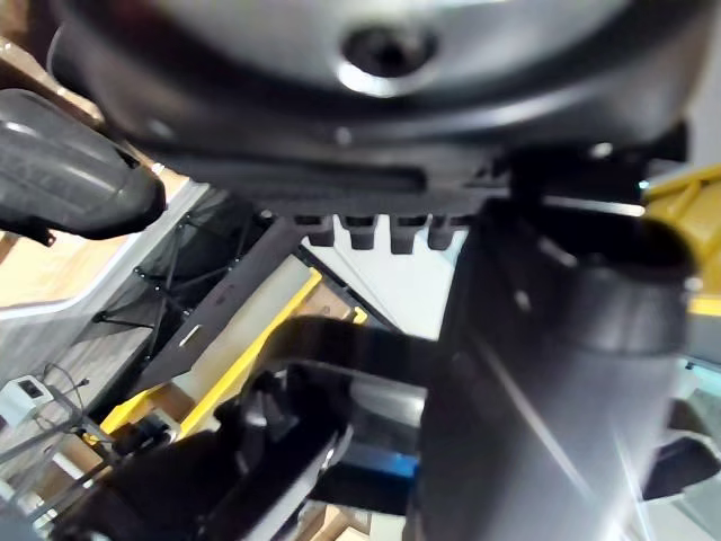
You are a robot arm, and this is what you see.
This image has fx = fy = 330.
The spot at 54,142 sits 33cm from the camera.
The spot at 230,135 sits 5cm from the camera.
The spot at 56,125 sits 32cm from the camera.
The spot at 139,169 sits 44cm from the camera.
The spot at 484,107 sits 4cm from the camera.
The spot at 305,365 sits 13cm from the camera.
